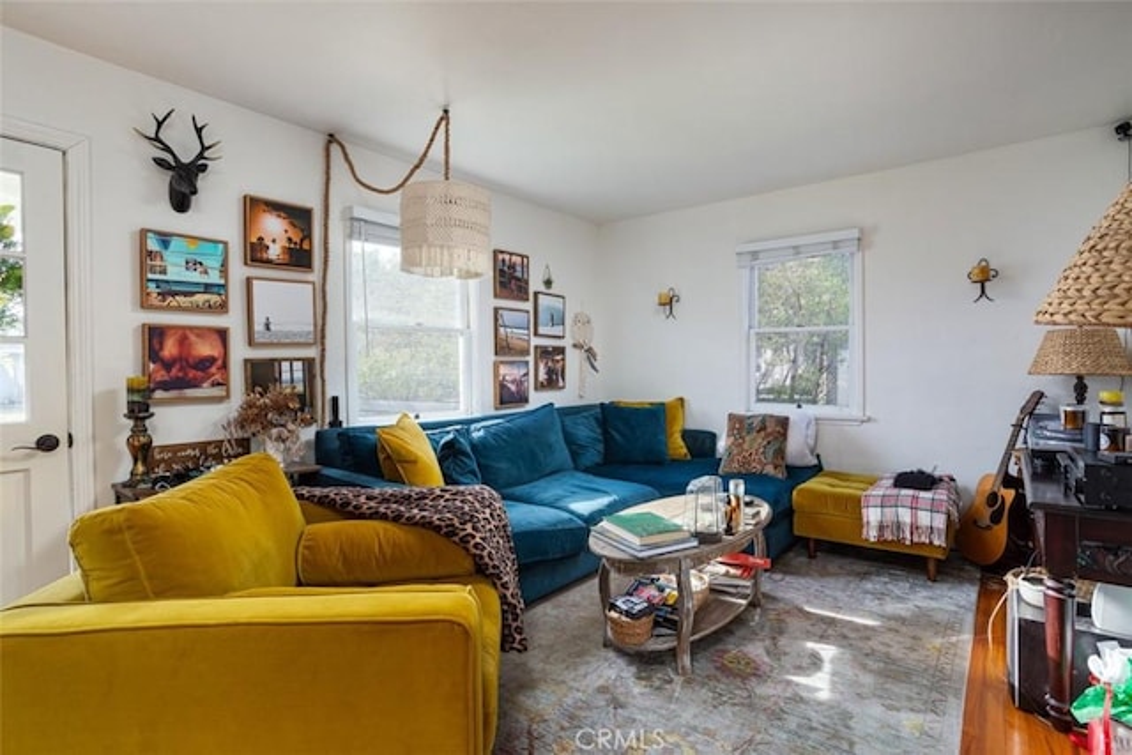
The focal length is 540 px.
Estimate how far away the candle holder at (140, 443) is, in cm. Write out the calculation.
Edges: (138, 412), (139, 484)
Actual size ≈ 30.1 cm
Size in the image = √((139 − 138)² + (484 − 412)²) = 72 px
Distance from the camera = focal length × actual size ÷ size in the image = 540 × 30.1 ÷ 72 = 225.8 cm
